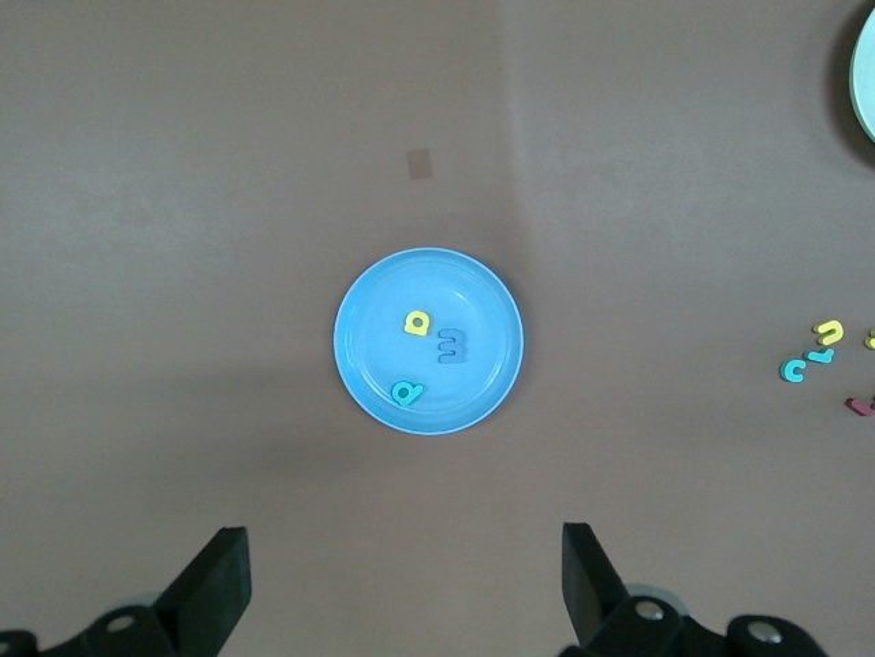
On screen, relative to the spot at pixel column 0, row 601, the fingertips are higher.
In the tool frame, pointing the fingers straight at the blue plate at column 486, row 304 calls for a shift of 57 millimetres right and 59 millimetres up.
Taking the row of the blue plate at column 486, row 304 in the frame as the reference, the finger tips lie below it.
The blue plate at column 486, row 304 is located 417 millimetres from the end effector's fingertips.
